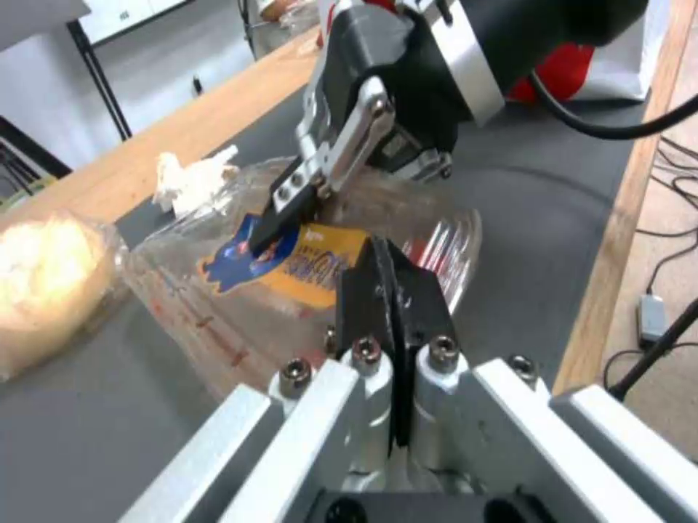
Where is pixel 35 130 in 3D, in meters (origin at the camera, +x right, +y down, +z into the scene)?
(-1.919, -0.613, 2.137)

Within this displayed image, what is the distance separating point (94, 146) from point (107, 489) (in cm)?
282.1

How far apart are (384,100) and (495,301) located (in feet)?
0.312

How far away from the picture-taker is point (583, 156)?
0.752ft

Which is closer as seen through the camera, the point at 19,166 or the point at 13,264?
the point at 13,264

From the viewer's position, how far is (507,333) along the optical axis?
0.160 m

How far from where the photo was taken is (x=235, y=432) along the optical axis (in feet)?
0.234

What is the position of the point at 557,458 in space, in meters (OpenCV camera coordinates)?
(0.037, 0.026, 0.061)

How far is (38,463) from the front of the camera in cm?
17.7

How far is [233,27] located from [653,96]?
331.7 centimetres

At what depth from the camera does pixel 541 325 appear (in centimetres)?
15.9

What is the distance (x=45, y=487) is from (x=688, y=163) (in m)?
1.972

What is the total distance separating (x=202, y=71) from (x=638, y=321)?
3050mm

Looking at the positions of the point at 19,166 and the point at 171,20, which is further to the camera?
the point at 171,20

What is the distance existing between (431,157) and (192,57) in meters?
3.136

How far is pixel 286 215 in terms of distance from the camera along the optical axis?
0.188m

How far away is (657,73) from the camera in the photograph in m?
0.270

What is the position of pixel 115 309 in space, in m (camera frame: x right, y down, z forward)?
(-0.164, 0.024, 0.246)

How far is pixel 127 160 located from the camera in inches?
19.13

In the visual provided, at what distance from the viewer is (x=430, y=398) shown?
89 millimetres

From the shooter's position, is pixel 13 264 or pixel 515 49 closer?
pixel 515 49

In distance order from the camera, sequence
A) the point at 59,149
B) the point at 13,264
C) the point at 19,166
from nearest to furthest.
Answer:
the point at 13,264
the point at 19,166
the point at 59,149

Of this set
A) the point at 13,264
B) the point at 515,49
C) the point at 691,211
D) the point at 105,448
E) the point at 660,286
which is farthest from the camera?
the point at 691,211
